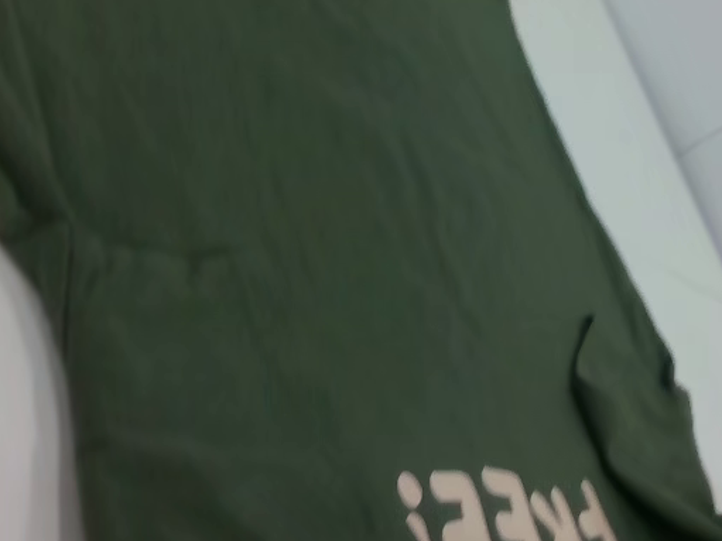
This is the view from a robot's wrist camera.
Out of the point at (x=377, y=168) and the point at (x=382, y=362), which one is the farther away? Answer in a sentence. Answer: Comparing the point at (x=382, y=362) and the point at (x=377, y=168), the more distant object is the point at (x=377, y=168).
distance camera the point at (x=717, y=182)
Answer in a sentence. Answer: Looking through the camera, the point at (x=717, y=182) is about 958 millimeters away.
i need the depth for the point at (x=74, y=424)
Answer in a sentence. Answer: The distance between the lens and the point at (x=74, y=424) is 235 millimeters.
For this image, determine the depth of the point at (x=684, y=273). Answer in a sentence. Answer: The distance between the lens and the point at (x=684, y=273) is 799 millimeters.
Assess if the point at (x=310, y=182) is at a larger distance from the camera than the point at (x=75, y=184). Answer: Yes
